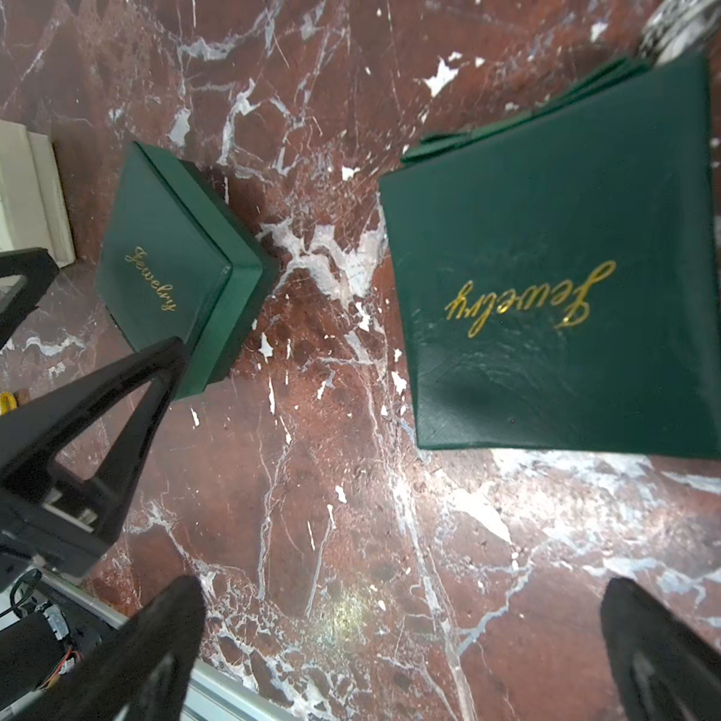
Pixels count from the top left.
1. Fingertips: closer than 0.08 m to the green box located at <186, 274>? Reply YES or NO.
NO.
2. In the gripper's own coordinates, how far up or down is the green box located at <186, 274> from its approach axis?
Up 0.038 m.
